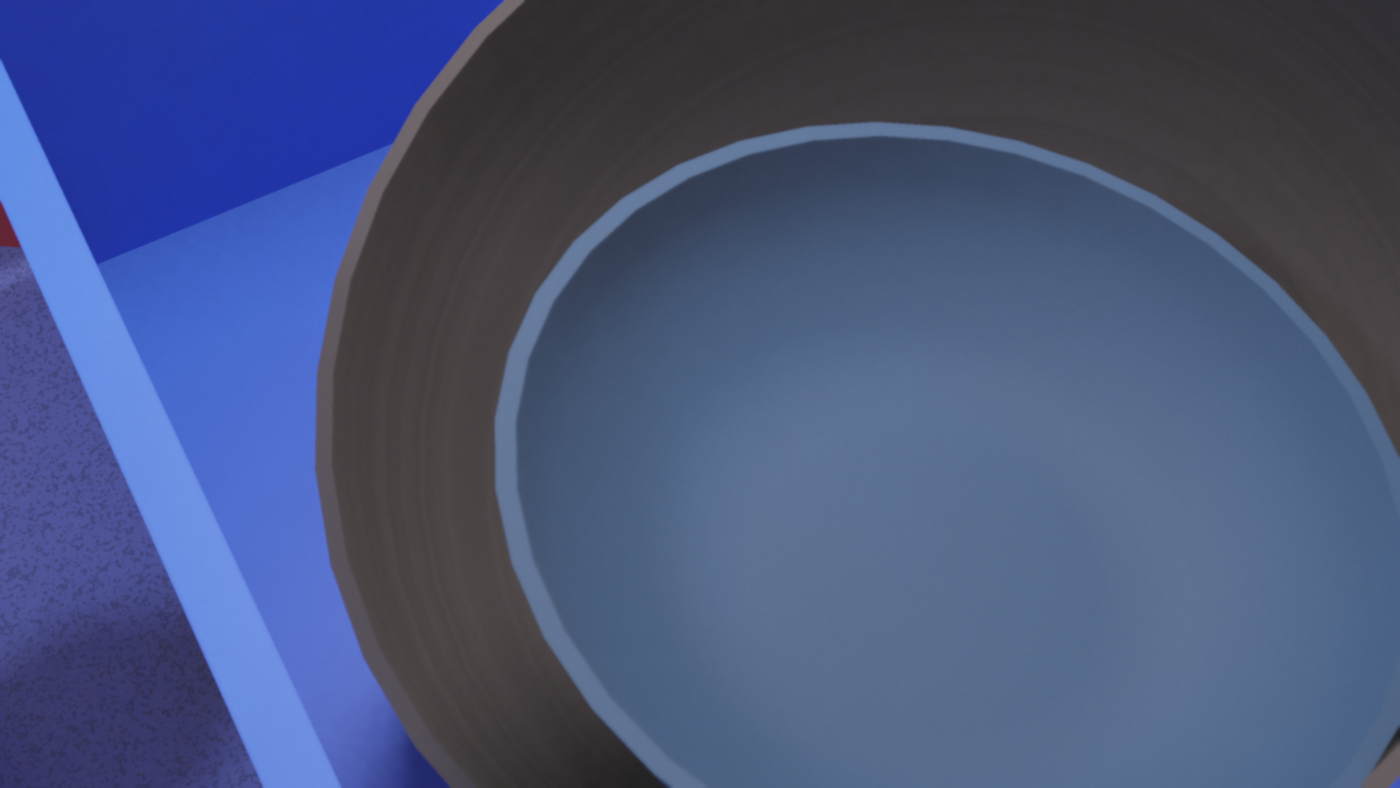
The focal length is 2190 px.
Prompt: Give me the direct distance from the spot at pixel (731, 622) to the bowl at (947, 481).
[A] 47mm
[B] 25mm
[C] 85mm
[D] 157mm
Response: A

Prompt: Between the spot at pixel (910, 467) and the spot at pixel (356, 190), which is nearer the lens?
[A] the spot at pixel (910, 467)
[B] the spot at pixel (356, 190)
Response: A

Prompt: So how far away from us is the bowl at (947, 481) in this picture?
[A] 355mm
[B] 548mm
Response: A

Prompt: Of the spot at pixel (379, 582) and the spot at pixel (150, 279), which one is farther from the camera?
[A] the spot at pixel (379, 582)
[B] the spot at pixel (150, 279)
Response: B

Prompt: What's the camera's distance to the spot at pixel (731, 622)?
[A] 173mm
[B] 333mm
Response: B

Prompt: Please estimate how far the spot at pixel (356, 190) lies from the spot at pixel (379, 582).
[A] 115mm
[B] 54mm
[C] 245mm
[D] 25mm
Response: C

